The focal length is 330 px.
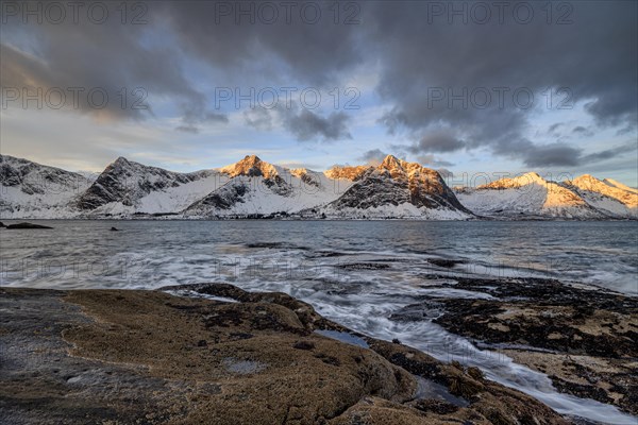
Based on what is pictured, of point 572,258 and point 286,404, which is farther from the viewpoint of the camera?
point 572,258

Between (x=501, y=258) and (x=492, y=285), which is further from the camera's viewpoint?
(x=501, y=258)

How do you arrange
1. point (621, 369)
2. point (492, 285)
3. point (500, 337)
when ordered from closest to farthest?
point (621, 369) → point (500, 337) → point (492, 285)

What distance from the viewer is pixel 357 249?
42719mm

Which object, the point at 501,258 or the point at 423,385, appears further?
the point at 501,258

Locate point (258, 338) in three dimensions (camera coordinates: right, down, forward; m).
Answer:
(-1.14, 2.38, 6.23)

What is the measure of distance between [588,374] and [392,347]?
15.0 ft

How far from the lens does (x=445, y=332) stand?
35.8ft

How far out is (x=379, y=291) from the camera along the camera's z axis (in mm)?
17141

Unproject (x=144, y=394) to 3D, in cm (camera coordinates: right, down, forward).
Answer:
(-194, 202, 364)

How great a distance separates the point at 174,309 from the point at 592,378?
1023 cm

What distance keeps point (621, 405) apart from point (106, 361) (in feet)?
30.7

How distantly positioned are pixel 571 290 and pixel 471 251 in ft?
75.9

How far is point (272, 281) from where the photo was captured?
2006cm

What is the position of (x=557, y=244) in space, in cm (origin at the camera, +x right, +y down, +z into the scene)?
(3664, 498, 5053)

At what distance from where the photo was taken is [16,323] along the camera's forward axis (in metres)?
5.60

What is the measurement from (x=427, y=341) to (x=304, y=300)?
261 inches

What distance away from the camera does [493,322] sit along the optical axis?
11055mm

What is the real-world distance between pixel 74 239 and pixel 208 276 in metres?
47.5

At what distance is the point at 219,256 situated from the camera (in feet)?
107

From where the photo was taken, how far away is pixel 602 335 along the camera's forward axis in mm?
9695

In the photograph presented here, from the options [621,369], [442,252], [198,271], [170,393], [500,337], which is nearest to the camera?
[170,393]

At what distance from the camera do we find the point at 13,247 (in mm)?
37562
